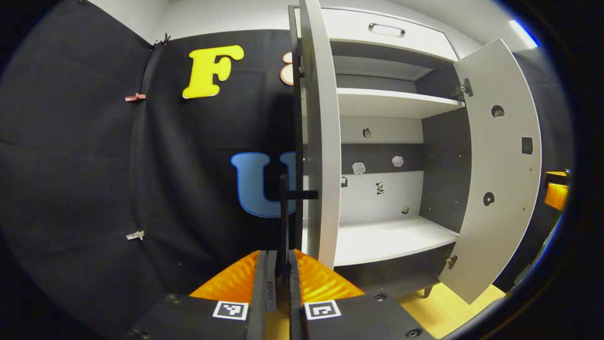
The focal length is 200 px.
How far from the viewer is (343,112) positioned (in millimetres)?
588

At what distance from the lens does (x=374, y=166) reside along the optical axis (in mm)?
662

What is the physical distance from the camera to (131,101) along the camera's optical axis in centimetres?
60.8

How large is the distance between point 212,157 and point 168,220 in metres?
0.391

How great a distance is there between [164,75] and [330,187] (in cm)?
97.5

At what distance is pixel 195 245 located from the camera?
73.1 cm

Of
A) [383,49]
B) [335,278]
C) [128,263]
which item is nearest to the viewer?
[335,278]

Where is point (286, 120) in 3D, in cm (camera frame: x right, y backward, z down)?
(-6.0, -75.5, -22.4)

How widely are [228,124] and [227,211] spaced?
0.407 meters

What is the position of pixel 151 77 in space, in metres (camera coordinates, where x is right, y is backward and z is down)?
(-0.708, -0.634, -0.506)

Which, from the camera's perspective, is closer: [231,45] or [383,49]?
[383,49]

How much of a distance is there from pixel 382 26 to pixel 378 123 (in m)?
0.386

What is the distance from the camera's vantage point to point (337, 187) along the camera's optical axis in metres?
0.150

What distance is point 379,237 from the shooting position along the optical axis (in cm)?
53.5

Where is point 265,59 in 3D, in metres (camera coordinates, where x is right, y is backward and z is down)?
(-0.146, -0.737, -0.555)

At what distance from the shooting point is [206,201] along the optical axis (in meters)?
0.733

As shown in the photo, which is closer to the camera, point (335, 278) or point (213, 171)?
point (335, 278)

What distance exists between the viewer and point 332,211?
151mm

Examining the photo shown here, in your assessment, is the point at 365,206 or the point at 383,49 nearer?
the point at 383,49

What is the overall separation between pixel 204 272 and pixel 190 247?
0.559ft

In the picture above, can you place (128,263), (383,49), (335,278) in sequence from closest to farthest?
(335,278) < (383,49) < (128,263)

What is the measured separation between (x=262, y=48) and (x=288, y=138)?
508 mm

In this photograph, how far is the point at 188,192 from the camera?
0.716 metres
